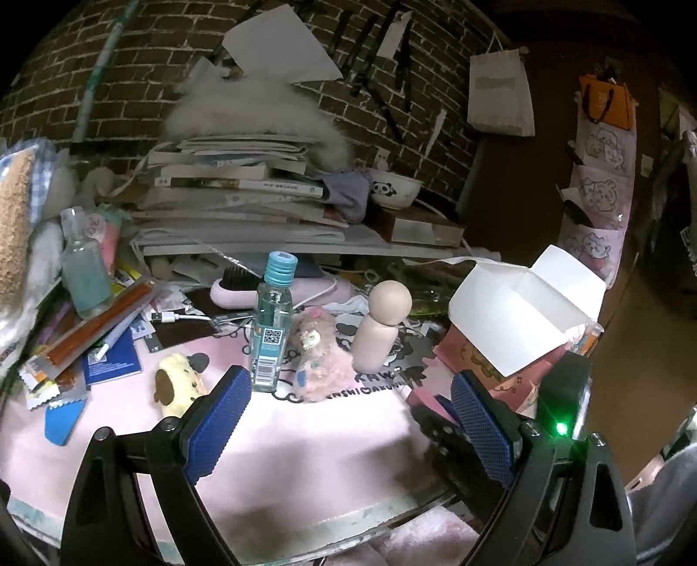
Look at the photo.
1. Which half of the frame is the better place to drop a tool that must not touch the white plush toy at (180, 385), right or left?
right
2. Which way would a fan aimed from the fluffy pink plush toy at (325, 372) at the white plush toy at (180, 385) push the air, left or right as seen by the camera?
left
